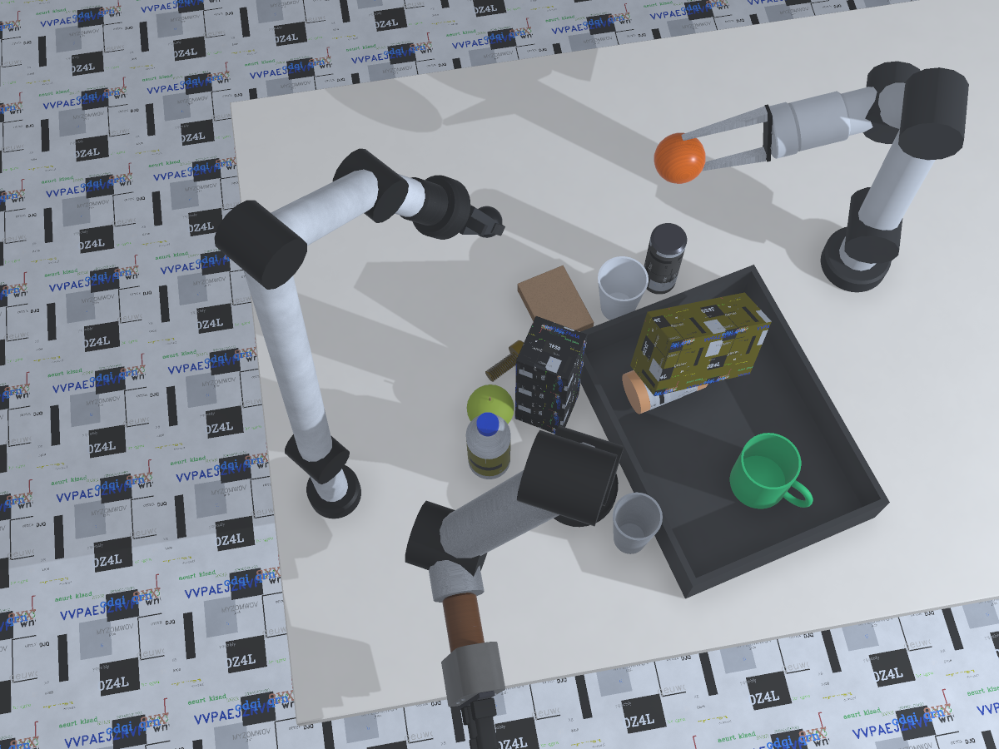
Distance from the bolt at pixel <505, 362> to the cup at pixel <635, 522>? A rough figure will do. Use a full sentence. The distance separating the cup at pixel <635, 522> and the bolt at pixel <505, 362> is roughly 0.3 m.
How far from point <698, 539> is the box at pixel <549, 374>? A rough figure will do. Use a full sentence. The real-world distance between the box at pixel <549, 374> and point <698, 539> is approximately 0.3 m.
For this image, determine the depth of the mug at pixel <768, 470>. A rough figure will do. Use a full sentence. From the lens, the mug at pixel <768, 470> is about 1.7 m away.
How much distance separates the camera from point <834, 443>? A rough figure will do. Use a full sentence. Relative to the camera, point <834, 443> sits at a depth of 1.7 m.
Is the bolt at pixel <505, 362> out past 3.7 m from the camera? No.
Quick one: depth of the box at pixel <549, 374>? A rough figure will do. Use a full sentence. The z-distance from the camera to the box at pixel <549, 374> is 1.6 m.
